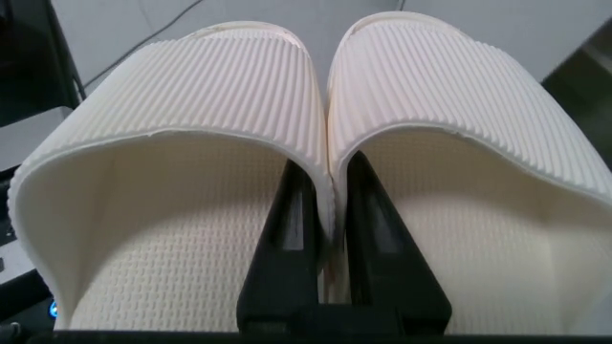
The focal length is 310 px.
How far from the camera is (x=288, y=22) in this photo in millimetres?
900

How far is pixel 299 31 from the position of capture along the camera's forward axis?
88.3cm

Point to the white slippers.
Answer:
(220, 105)

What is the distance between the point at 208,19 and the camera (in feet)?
3.08
